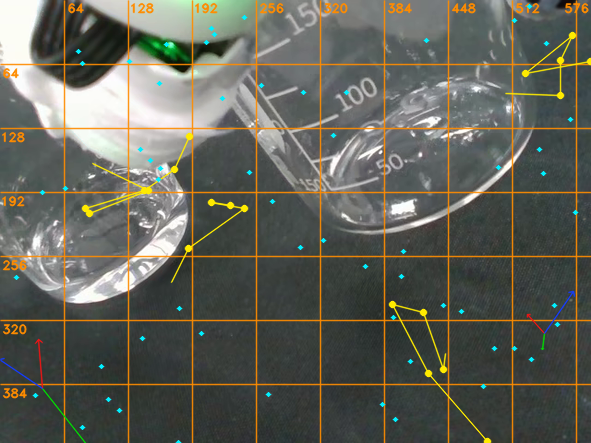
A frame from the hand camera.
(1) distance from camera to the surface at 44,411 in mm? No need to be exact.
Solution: 177 millimetres.
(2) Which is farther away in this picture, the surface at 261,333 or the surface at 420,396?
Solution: The surface at 261,333.
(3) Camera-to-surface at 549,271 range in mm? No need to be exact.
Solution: 166 millimetres.
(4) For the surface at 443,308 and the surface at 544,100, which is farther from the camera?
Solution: The surface at 544,100.
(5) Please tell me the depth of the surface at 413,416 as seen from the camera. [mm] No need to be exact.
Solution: 147 millimetres.
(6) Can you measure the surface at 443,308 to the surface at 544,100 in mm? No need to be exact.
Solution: 100 millimetres.
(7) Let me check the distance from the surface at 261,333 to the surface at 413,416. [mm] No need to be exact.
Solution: 54 millimetres.
